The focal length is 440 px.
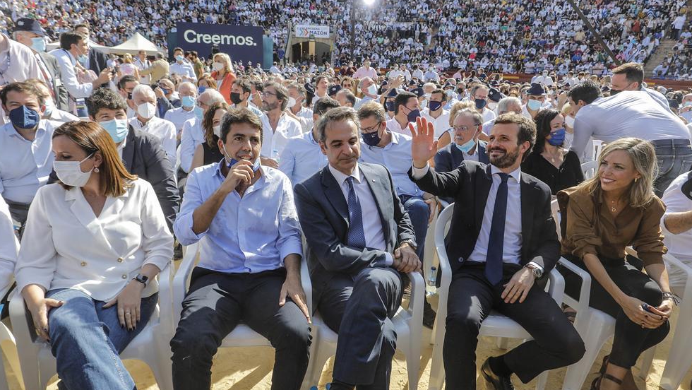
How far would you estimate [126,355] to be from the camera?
7.34ft

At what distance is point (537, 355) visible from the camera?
8.06ft

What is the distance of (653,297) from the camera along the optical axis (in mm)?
2520

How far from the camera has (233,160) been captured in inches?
107

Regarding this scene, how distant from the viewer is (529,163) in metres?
3.74

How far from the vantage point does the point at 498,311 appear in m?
2.61

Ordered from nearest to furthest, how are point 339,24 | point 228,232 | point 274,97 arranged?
1. point 228,232
2. point 274,97
3. point 339,24

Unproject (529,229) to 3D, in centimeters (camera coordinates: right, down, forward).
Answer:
(116, 22, 274)

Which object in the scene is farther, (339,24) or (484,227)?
(339,24)

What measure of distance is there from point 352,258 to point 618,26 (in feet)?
86.2

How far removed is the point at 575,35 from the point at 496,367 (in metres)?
25.2

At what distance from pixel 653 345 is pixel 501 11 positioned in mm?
29265

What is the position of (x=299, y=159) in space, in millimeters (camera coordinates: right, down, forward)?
(-431, -333, 4148)

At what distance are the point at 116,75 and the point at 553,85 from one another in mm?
12681

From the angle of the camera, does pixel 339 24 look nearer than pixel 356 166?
No

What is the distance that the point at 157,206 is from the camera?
8.39 ft

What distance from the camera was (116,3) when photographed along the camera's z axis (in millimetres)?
26510

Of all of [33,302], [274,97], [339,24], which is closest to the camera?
[33,302]

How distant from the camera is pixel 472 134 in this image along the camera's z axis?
3.93 meters

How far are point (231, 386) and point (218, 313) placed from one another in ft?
2.61

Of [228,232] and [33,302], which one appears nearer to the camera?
[33,302]

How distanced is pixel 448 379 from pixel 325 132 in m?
1.56

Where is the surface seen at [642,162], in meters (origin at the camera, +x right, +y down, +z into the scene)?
(1.80, -0.20, 2.63)
